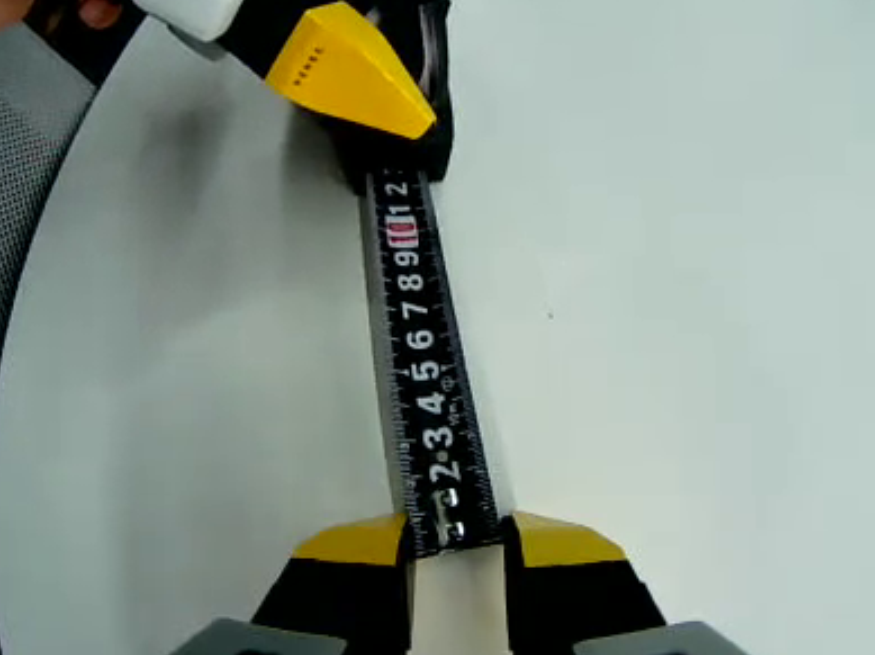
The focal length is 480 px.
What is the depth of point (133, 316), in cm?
15.6
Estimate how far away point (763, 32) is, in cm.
26.2
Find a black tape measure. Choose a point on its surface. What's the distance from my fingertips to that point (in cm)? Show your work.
Where the fingertips would meet: pixel (460, 511), depth ≈ 12.5 cm
Black tape measure: pixel (430, 415), depth ≈ 12.6 cm
Forward = object depth − fingertip depth = 12.6 − 12.5 = 0.1 cm
Right of the fingertips ≈ -0.8 cm
Down from the fingertips ≈ -2.9 cm
Total distance = √(forward² + right² + down²) = √(0.1² + (-0.8)² + (-2.9)²) = 3.0 cm
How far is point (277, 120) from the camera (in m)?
0.203
